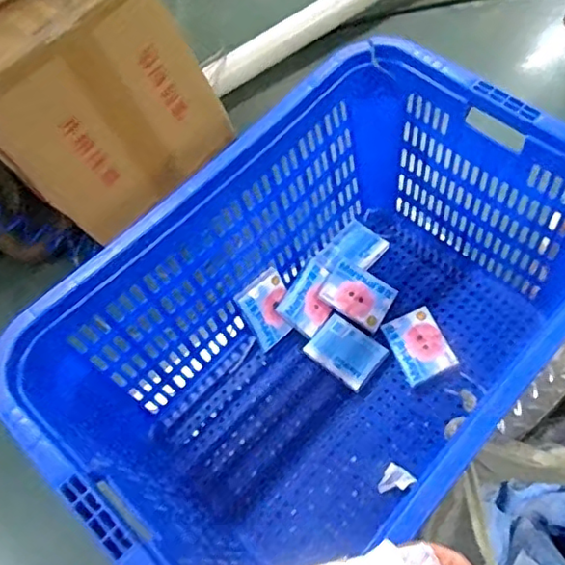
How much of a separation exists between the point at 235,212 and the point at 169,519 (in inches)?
17.18

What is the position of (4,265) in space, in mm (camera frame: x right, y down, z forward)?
(-968, -62, 2194)

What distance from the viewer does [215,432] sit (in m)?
1.067

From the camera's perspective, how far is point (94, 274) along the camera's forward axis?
2.624ft

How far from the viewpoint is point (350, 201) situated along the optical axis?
3.836ft

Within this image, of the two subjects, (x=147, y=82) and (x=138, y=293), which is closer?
(x=138, y=293)

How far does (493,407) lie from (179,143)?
62.96 inches

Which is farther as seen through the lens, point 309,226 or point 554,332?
point 309,226

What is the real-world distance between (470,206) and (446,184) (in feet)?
0.196

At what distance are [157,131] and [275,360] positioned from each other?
110.2 centimetres

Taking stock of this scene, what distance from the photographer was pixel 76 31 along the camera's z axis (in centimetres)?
167.9

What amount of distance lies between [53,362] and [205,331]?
0.949 ft

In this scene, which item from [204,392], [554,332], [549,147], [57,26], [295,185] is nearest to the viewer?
[554,332]

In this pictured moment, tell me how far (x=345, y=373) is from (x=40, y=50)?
4.051ft

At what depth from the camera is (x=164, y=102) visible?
1.901 metres

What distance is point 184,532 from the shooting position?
2.569ft

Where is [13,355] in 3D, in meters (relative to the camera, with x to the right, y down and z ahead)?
(-0.326, 0.088, 0.763)

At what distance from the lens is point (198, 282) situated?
934mm

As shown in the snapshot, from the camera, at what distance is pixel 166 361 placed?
1027 millimetres

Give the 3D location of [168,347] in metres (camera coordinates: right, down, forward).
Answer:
(-0.184, 0.106, 0.998)

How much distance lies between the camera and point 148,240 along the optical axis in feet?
2.705

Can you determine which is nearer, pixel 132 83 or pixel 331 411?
pixel 331 411

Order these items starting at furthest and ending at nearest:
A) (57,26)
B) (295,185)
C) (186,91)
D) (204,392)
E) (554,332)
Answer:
(186,91) → (57,26) → (204,392) → (295,185) → (554,332)
